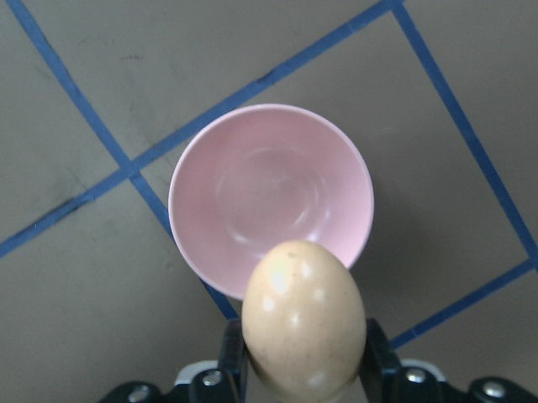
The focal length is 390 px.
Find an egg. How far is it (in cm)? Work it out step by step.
Position in the image: (303, 321)
Endpoints: (242, 321), (365, 321)
Apparent size = 365 - 242 = 123 px
True size ≈ 4.5 cm
Depth = focal length × true size / apparent size = 390 × 4.5 / 123 = 14.3 cm
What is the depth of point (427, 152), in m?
0.304
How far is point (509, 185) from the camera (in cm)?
30.8
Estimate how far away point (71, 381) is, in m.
0.325
